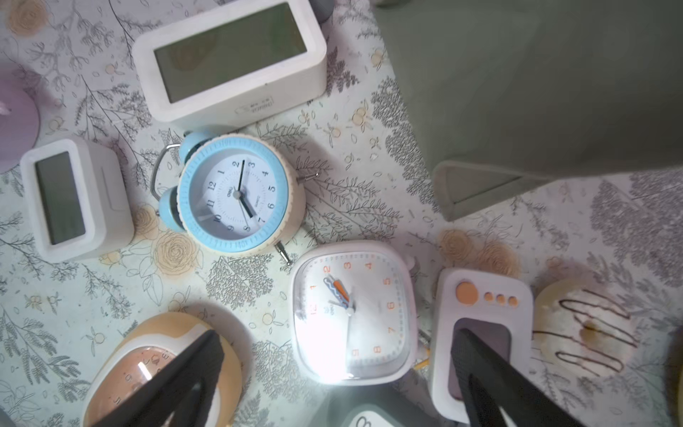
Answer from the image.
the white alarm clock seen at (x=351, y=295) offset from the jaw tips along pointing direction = 2.8 in.
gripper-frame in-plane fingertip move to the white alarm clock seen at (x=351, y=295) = Right by 0.4 in, then down by 1.8 in.
